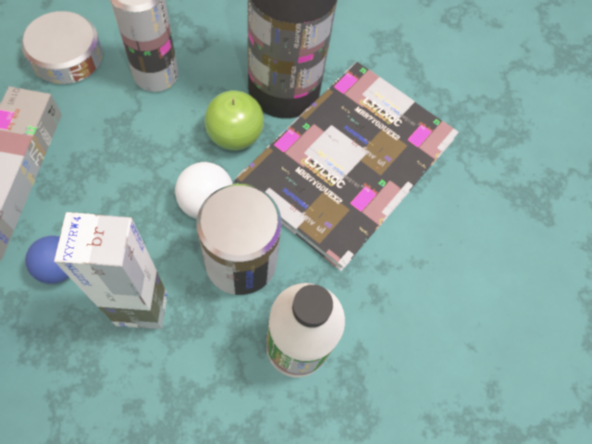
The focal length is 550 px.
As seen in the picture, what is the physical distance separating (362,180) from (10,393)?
0.406 metres

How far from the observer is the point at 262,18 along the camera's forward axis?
0.524m

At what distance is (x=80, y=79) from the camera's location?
0.649 m

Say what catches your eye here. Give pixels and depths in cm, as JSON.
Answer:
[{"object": "box", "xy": [113, 268], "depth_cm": 38.0}, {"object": "book", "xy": [348, 162], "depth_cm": 62.1}, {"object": "bottle", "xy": [303, 329], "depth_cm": 42.1}, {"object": "can", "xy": [62, 47], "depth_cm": 63.1}]

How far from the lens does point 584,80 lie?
0.715 meters

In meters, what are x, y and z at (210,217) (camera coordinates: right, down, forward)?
(-0.074, -0.004, 0.478)

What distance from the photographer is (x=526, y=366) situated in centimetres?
55.8

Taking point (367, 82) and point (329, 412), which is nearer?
point (329, 412)

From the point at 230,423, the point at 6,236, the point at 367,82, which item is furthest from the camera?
the point at 367,82

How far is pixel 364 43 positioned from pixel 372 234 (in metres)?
0.267

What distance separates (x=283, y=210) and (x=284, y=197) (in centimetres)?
1.5

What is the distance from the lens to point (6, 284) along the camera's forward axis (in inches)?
21.73

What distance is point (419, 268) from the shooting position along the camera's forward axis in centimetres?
59.2

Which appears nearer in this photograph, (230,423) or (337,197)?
(230,423)

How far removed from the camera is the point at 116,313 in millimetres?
495

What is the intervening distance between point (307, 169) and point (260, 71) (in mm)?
117

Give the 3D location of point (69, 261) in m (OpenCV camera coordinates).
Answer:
(-0.152, 0.026, 0.372)

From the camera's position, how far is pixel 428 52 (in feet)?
2.343
